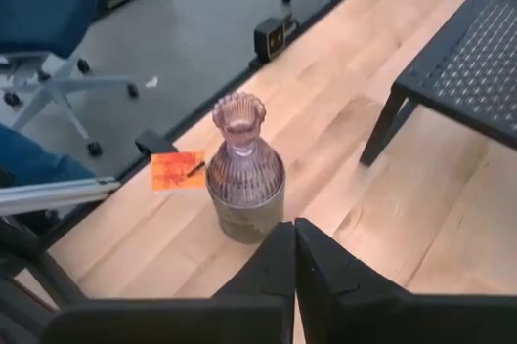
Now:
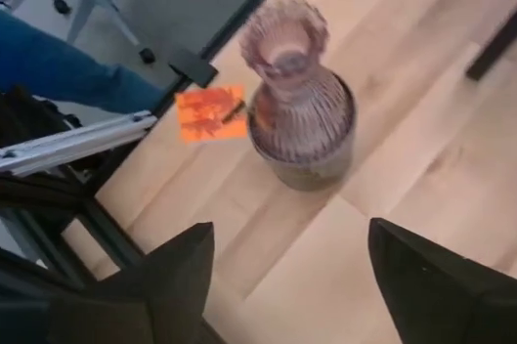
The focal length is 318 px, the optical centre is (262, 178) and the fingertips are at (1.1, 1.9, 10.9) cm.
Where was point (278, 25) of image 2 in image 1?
[235, 106]
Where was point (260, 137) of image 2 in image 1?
[215, 187]
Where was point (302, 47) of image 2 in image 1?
[251, 119]
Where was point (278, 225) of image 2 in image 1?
[222, 273]
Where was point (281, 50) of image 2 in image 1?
[237, 122]
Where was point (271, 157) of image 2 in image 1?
[223, 202]
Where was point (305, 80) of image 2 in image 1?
[252, 139]
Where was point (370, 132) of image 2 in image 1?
[296, 200]
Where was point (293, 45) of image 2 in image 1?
[244, 120]
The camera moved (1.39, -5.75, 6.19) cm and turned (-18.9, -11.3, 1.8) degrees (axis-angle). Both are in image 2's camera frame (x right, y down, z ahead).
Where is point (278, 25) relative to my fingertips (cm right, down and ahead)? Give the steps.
In image 1: (235, 106)
Lens distortion: small
With the camera's turn undone = (235, 106) rotated by (18.9, 11.3, -1.8) degrees = (295, -19)
Disparity in y = -19 - 25 = -44 px
Pixels from centre = -19 - 178 = -197 px
Depth = (focal length × move down - pixels from centre × move ahead) / disparity = (318 × (-5.75) - (-197) × 6.19) / (-44) = (-1828.5 - (-1219.43)) / (-44) = -609.07 / (-44) = 13.8 cm
Right of the camera = (x - centre x) × depth / focal length = (278 - 262) × 13.8 / 318 = 0.7 cm
Down from the camera = (y - centre y) × depth / focal length = (25 - 178) × 13.8 / 318 = -6.6 cm
Offset = (right, down, depth) - fingertips = (0.7, -6.6, 13.8) - (1.1, 1.9, 10.9) = (-0.4, -8.5, 2.9) cm
If I closed now, would that point be between the fingertips? no
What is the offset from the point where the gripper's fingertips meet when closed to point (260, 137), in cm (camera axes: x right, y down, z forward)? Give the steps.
In image 1: (215, 187)
Lens distortion: small
With the camera's turn undone = (215, 187) rotated by (18.9, 11.3, -1.8) degrees = (277, 80)
Disparity in y = 80 - 137 = -57 px
Pixels from centre = 80 - 178 = -98 px
Depth = (focal length × move down - pixels from centre × move ahead) / disparity = (318 × (-5.75) - (-98) × 6.19) / (-57) = (-1828.5 - (-606.62)) / (-57) = -1221.88 / (-57) = 21.4 cm
Right of the camera = (x - centre x) × depth / focal length = (260 - 262) × 21.4 / 318 = -0.1 cm
Down from the camera = (y - centre y) × depth / focal length = (137 - 178) × 21.4 / 318 = -2.8 cm
Offset = (right, down, depth) - fingertips = (-0.1, -2.8, 21.4) - (1.1, 1.9, 10.9) = (-1.2, -4.7, 10.5) cm
If I closed now, would that point be between the fingertips? no
